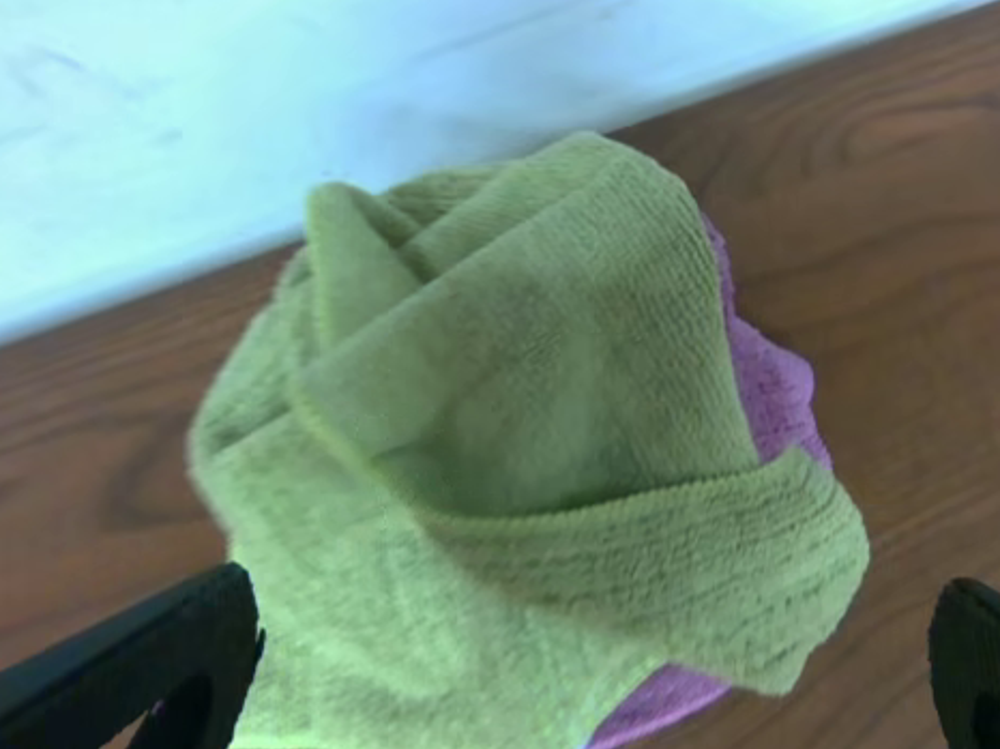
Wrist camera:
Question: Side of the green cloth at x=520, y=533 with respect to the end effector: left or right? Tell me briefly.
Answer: Going by the photo, left.

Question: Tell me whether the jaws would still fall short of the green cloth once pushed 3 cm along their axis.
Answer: yes

